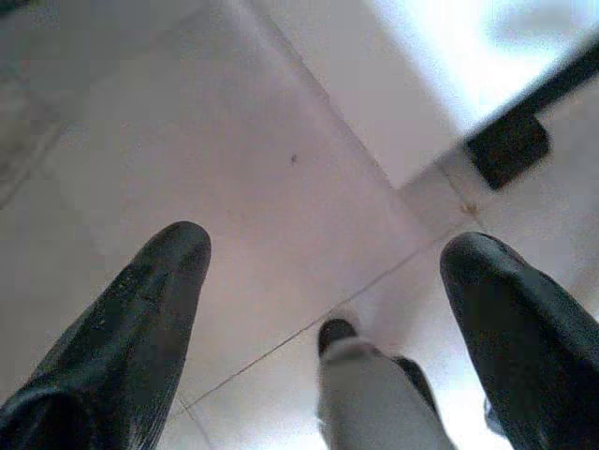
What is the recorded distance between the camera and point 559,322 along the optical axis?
64 mm

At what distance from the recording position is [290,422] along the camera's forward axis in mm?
605

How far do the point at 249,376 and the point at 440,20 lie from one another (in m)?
0.55

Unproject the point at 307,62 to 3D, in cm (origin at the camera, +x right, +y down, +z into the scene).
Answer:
(0.7, -26.3, 61.8)

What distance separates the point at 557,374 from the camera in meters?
0.06

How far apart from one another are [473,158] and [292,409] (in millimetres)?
499

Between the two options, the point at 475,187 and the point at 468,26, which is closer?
the point at 468,26

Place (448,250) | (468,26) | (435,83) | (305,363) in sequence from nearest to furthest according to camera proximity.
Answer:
(448,250) → (468,26) → (435,83) → (305,363)

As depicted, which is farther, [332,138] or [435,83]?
[332,138]

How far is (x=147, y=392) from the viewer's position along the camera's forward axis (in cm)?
6.4

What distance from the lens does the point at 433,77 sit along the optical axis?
331 mm

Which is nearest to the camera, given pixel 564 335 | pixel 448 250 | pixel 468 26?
pixel 564 335

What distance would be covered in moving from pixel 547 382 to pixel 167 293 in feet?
0.22

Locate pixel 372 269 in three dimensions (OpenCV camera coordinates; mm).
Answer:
(111, 74, 614)

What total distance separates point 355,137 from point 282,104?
13.5 centimetres

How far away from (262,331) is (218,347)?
3.00 inches

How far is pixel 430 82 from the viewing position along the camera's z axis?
0.34m

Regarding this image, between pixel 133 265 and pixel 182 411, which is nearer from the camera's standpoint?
pixel 133 265

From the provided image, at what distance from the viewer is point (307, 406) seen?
0.61m

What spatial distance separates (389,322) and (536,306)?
1.866 feet

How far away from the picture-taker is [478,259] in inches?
3.48

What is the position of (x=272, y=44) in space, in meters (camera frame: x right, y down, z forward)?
(-0.053, -0.309, 0.655)

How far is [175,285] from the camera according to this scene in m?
0.08
